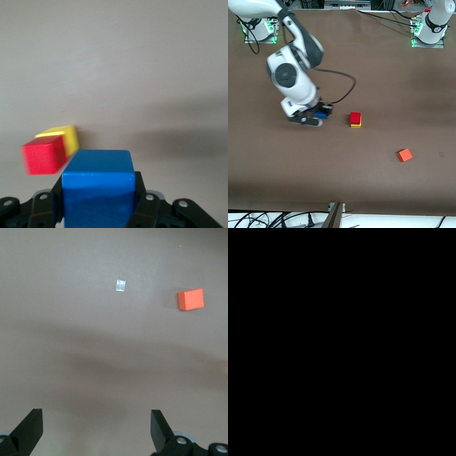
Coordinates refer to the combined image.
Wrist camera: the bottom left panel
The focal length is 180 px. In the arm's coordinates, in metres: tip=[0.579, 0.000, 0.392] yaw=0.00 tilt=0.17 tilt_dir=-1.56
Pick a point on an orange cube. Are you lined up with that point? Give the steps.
Orange cube: pixel (191, 299)
Spot straight below the gripper: (104, 331)
Error right in the picture ~ 0.234 m
Error up in the picture ~ 0.089 m
Picture right, in the arm's axes = (cos(yaw), sin(yaw)) = (cos(0.00), sin(0.00)) = (1.000, 0.000)
Picture up, in the arm's axes = (-sin(yaw), cos(yaw)) = (0.000, 1.000)
Move = error right * picture right + error up * picture up = 0.234 * (1.000, 0.000) + 0.089 * (0.000, 1.000) = (0.234, 0.089) m
Goal = tip + move = (0.579, 0.000) + (0.234, 0.089) = (0.813, 0.089) m
Distance to move = sqrt(0.234**2 + 0.089**2) = 0.250 m
Lined up (within 0.02 m)? 0.250 >= 0.02, so no
